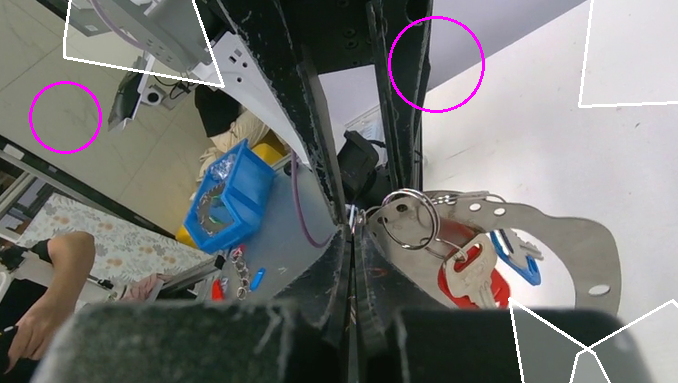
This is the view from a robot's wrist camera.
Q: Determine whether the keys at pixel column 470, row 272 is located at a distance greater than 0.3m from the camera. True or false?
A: false
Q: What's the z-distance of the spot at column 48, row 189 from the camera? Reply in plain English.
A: From where the picture was taken, the spot at column 48, row 189 is about 2.49m away.
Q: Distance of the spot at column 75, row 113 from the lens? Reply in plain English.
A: Measured from the camera, the spot at column 75, row 113 is 2.45m away.
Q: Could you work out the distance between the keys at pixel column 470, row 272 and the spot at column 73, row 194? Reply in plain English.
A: The 3D distance between the keys at pixel column 470, row 272 and the spot at column 73, row 194 comes to 2.82m.
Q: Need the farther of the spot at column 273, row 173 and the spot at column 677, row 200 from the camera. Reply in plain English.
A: Looking at the spot at column 273, row 173 and the spot at column 677, row 200, the one further back is the spot at column 273, row 173.
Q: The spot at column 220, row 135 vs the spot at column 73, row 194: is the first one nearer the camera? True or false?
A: false
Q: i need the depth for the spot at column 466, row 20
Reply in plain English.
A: Seen from the camera, the spot at column 466, row 20 lies at a depth of 0.68m.
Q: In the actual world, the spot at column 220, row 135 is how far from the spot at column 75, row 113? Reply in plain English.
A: The Euclidean distance from the spot at column 220, row 135 to the spot at column 75, row 113 measures 0.89m.
